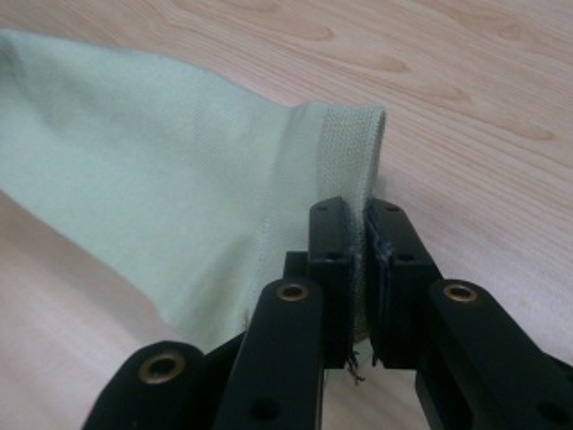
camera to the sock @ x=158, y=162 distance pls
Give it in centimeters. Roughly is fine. 14
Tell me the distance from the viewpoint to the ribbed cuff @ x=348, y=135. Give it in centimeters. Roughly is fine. 11
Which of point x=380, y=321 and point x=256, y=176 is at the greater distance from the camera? point x=256, y=176
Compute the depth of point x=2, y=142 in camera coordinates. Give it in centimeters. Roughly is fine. 16
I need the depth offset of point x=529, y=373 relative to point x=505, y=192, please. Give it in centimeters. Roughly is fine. -13
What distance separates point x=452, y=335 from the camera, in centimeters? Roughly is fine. 6
